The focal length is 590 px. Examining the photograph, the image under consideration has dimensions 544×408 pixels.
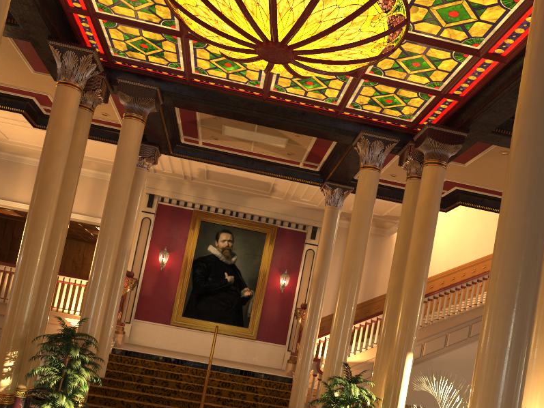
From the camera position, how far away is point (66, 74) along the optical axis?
8.97 metres

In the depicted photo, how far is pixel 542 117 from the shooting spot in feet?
14.0

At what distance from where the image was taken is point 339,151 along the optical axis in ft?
38.8

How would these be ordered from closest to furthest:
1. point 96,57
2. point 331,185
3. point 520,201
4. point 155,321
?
point 520,201 → point 96,57 → point 331,185 → point 155,321

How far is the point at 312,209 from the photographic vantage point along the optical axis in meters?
17.7

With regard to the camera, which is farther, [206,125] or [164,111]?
[206,125]

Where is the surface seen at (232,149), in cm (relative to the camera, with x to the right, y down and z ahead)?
(-86, -115, 1323)

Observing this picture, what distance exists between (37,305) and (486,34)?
23.6 ft

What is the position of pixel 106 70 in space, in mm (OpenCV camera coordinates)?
(-2699, -2106, 10149)

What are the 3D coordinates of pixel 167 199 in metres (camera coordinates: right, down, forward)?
(-3.07, -0.10, 17.83)

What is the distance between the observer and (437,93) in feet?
29.0

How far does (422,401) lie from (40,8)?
37.0 ft

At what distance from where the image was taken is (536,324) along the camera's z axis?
4.93m

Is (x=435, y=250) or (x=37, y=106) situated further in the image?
(x=435, y=250)

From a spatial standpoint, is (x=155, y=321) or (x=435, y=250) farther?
(x=435, y=250)

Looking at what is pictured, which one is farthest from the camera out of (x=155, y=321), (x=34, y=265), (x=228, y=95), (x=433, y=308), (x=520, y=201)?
(x=155, y=321)

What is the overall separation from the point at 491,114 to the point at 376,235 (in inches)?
398

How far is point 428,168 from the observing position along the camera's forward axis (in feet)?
30.4

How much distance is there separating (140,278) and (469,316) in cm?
916

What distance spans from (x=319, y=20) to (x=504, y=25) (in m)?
2.10

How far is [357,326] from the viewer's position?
13.9 metres

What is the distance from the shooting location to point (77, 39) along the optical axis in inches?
371

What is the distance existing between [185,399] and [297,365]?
2.47 m
